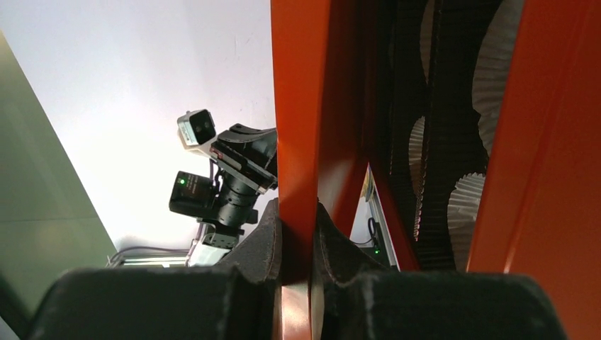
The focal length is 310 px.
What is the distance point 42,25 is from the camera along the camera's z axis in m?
0.795

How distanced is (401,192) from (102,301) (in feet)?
0.956

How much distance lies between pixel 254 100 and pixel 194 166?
0.305 metres

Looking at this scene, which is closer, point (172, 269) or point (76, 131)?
point (172, 269)

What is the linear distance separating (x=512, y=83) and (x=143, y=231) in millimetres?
1247

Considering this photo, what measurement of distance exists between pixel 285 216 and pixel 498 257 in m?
0.084

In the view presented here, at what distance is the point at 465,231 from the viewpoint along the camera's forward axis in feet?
0.684

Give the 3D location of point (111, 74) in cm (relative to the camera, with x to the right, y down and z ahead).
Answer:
(-53.2, -26.7, 84.0)

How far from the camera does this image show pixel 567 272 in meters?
0.113

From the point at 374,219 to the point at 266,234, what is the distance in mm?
674

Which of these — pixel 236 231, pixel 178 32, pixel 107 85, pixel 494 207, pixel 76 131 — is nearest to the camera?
pixel 494 207

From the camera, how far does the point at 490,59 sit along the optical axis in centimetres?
15.6

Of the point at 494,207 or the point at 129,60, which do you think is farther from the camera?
the point at 129,60

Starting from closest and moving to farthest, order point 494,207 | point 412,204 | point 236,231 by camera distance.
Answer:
point 494,207 → point 412,204 → point 236,231

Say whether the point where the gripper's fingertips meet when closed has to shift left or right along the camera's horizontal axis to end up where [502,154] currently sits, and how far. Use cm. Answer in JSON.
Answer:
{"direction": "right", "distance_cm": 6.9}

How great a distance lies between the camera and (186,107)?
867mm

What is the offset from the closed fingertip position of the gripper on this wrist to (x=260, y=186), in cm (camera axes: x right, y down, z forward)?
(-5.3, 0.4, 24.0)

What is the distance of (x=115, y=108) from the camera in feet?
2.917

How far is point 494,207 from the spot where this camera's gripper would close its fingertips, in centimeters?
8.1

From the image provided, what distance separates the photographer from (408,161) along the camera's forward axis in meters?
0.312

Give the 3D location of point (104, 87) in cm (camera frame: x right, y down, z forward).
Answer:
(-56.5, -23.5, 86.1)

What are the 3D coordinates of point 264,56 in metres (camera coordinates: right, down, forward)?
(-0.098, -0.290, 0.777)

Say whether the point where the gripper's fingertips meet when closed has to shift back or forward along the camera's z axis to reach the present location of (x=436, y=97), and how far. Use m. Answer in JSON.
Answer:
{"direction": "forward", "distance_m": 0.036}

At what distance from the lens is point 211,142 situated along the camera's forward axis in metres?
0.413

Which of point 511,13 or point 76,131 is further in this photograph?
point 76,131

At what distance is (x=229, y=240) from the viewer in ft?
1.623

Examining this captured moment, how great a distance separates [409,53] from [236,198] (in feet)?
0.949
